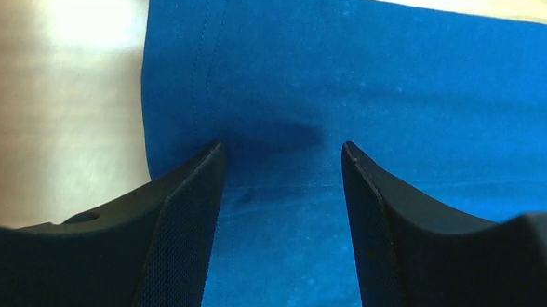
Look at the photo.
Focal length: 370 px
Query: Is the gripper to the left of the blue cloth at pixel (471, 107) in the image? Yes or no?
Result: yes
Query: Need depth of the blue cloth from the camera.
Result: roughly 17.3 cm
